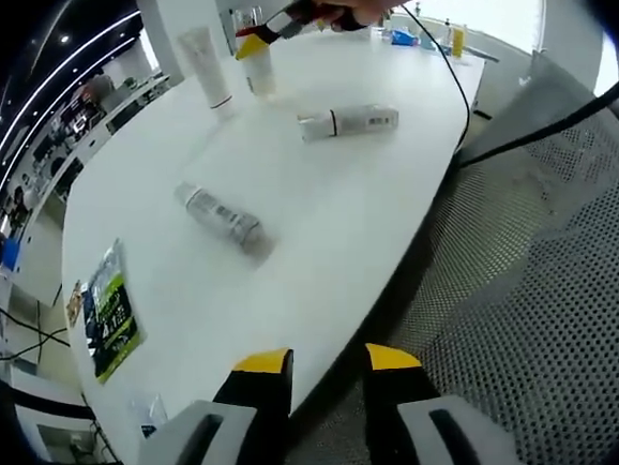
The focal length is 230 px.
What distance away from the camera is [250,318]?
152mm

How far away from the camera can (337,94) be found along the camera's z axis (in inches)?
12.93

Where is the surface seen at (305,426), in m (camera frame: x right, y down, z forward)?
(-0.005, 0.129, 0.110)

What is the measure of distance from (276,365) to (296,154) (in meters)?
0.215

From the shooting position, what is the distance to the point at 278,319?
0.488 ft

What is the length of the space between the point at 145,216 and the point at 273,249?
20.4cm

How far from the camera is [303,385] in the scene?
0.398ft

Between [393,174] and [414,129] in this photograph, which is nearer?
[393,174]

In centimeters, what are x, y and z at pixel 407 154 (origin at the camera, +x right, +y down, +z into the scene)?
(10.5, -8.6, 22.0)

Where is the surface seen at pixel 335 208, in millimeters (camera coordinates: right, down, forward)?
(22, -21, 194)

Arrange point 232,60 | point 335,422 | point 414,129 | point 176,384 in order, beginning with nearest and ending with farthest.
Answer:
point 335,422
point 176,384
point 414,129
point 232,60

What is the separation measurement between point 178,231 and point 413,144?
0.280 m

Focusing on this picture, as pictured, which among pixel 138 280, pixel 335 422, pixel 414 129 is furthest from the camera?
pixel 414 129

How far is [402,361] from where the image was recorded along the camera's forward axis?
84 mm

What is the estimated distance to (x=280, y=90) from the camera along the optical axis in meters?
0.378

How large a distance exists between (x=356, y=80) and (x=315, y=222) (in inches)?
13.68

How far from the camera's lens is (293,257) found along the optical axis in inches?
6.84

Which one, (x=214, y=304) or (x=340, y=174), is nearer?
(x=214, y=304)

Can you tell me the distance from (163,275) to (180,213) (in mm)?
76

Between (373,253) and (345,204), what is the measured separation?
0.174 ft

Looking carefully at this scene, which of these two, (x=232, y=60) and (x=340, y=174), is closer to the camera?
(x=340, y=174)

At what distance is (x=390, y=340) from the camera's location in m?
0.138

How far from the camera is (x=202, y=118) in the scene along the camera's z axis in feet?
1.235
